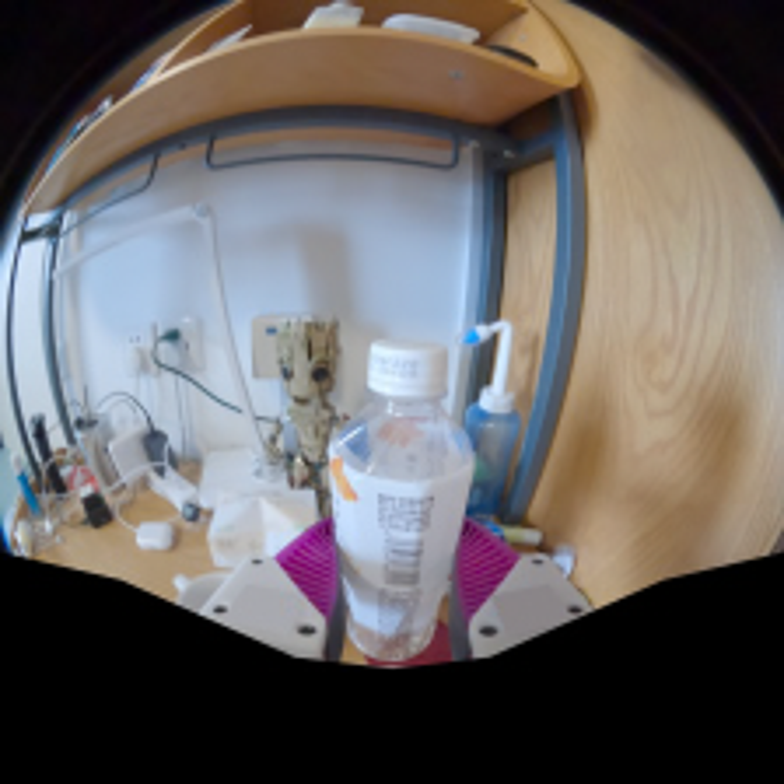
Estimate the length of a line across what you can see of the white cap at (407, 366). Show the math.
Actual size ~ 1.6 cm
Edge pixels: (407, 344), (407, 397)
Size in the image = 397 - 344 = 53 px
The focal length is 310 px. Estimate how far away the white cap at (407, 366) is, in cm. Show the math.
Depth = focal length * actual size / size in the image = 310 * 1.6 / 53 = 9.4 cm
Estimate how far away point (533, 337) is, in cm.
35.4
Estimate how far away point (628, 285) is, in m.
0.198
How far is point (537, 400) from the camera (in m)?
0.303
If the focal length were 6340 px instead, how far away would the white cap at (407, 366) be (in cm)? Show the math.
Depth = focal length * actual size / size in the image = 6340 * 1.6 / 53 = 191.4 cm
